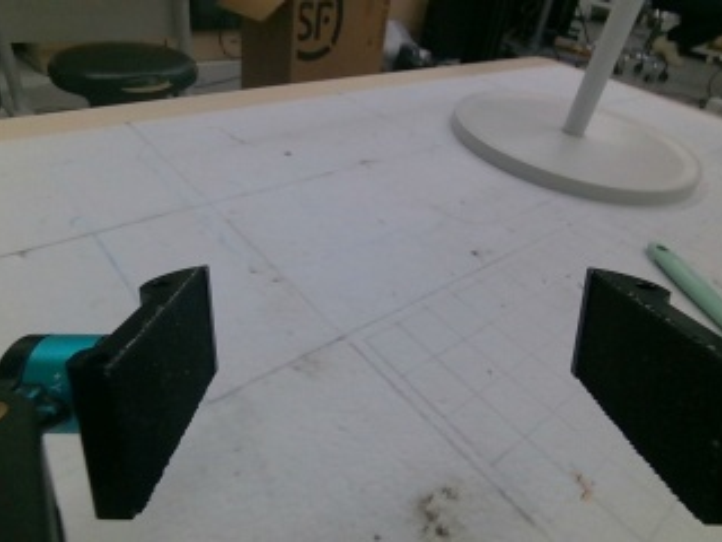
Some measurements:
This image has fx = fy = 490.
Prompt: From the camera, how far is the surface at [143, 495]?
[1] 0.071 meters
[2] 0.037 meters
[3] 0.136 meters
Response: [1] 0.071 meters

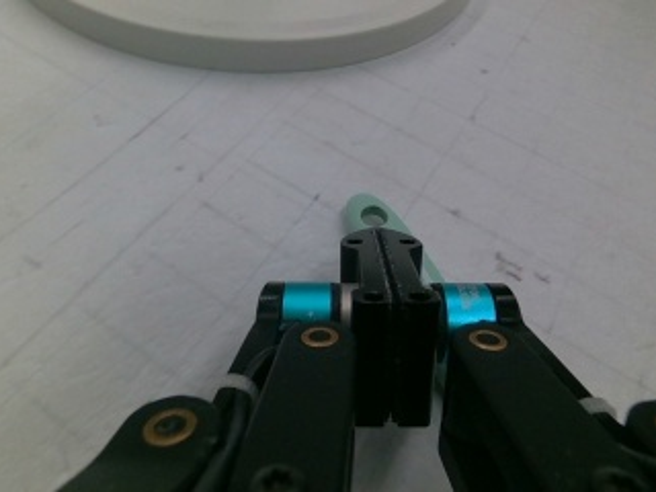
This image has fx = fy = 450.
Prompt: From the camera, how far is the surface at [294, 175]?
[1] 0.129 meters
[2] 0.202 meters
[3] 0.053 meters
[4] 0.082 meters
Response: [1] 0.129 meters

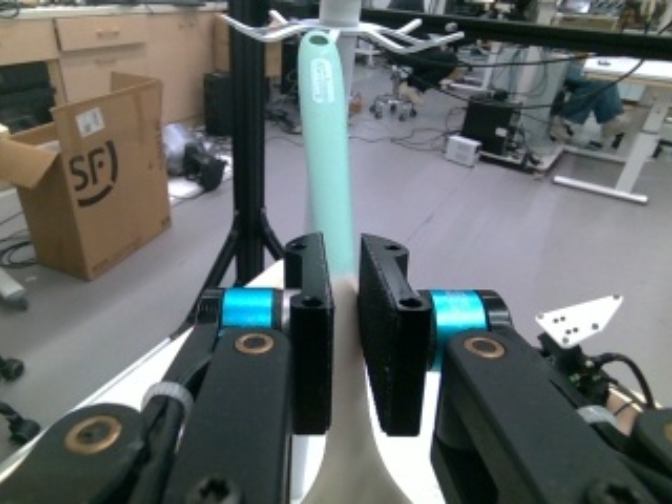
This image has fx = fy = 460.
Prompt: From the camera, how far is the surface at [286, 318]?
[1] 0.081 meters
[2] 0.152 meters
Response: [1] 0.081 meters

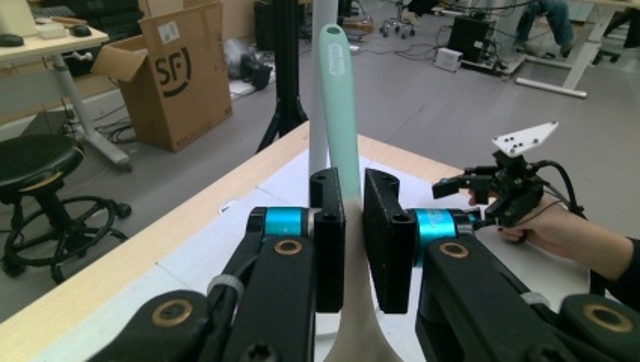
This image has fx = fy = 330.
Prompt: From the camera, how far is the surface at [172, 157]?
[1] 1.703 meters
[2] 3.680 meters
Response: [1] 1.703 meters

